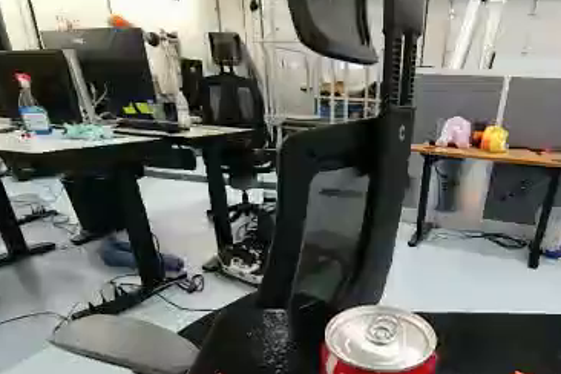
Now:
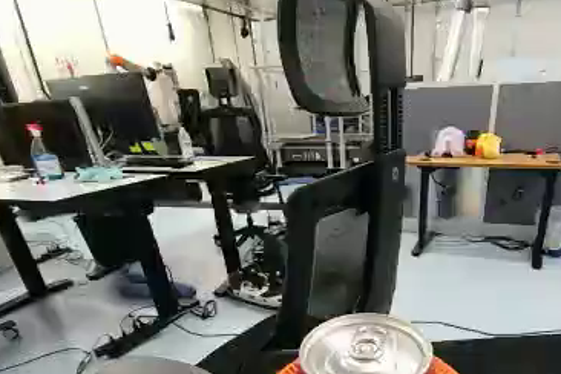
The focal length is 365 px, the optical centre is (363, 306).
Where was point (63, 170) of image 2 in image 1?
[51, 125]
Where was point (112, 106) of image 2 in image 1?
[108, 65]
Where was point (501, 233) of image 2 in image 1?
[500, 230]
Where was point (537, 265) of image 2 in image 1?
[533, 265]
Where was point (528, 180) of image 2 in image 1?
[531, 177]
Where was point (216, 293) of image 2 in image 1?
[205, 268]
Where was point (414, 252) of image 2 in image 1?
[411, 242]
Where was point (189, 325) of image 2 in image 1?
[174, 298]
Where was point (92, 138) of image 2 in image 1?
[84, 93]
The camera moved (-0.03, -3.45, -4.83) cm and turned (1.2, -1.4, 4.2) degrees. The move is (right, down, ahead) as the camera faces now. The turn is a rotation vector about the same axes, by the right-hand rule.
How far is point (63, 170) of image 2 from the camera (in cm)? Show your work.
In image 1: (51, 125)
Lens distortion: too large to triangulate
Estimated depth ≈ 175.3 cm
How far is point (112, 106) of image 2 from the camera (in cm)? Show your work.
In image 1: (108, 65)
Lens distortion: too large to triangulate
Estimated depth ≈ 175.0 cm
